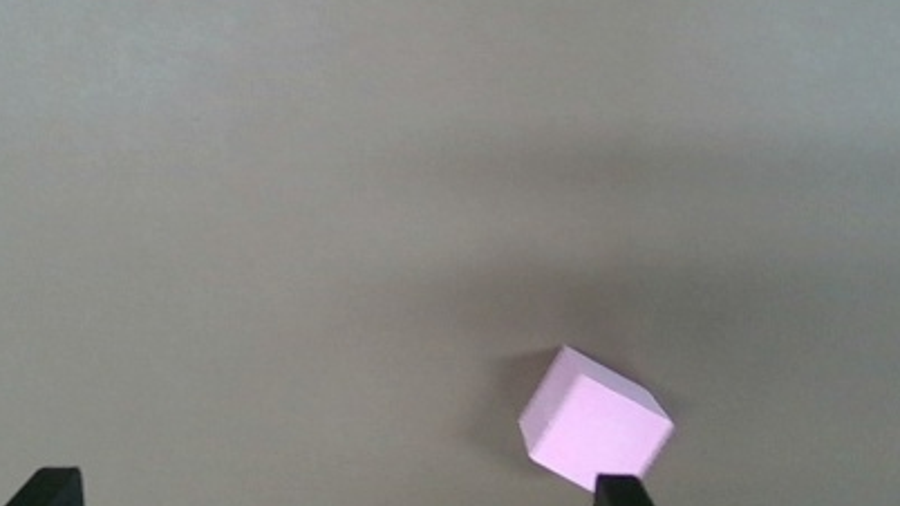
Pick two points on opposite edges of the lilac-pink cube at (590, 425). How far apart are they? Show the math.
Physical size ≈ 7.7 cm
Edge pixels: (535, 395), (651, 458)
Apparent size = √((651 - 535)² + (458 - 395)²) = 132 px
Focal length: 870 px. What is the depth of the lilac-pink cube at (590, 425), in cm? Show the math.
Depth = focal length · physical size / apparent size = 870 · 7.7 / 132 = 50.8 cm
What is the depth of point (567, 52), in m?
0.547
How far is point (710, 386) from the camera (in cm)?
57.4
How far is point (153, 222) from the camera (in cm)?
55.6
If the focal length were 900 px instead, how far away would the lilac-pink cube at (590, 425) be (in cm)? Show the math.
Depth = focal length · physical size / apparent size = 900 · 7.7 / 132 = 52.5 cm
